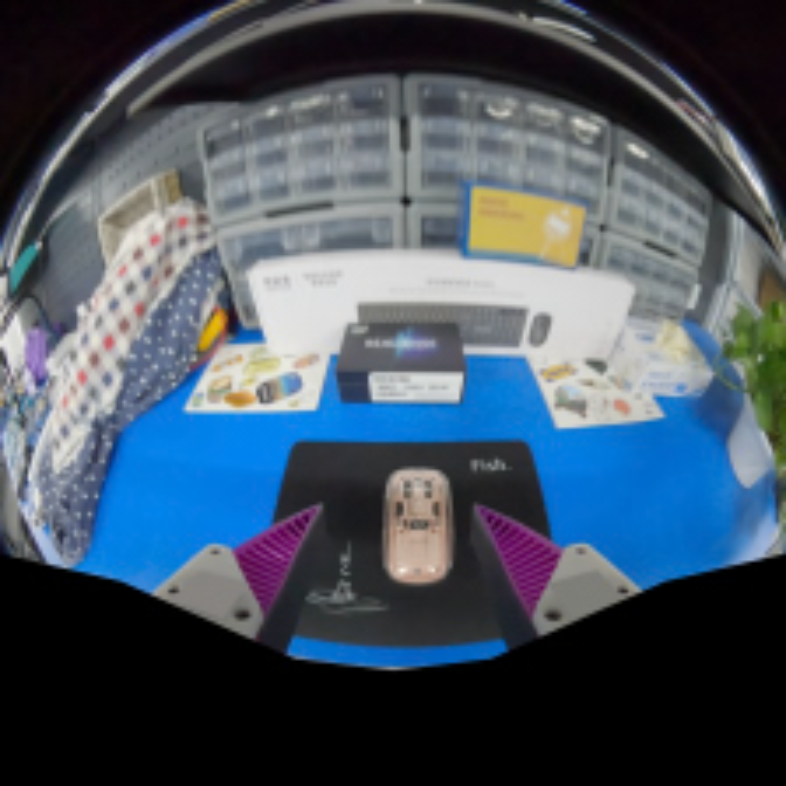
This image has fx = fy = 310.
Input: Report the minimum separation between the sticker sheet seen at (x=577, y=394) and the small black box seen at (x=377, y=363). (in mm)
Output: 114
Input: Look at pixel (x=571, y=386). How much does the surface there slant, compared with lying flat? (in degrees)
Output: 1
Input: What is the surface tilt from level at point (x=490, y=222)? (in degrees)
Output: 90
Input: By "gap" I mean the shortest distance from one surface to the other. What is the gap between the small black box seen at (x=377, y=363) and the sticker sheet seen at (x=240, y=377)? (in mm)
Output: 36
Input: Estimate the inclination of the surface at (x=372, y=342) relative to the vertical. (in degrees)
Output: 86
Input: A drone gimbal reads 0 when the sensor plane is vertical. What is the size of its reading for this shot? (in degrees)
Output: 45
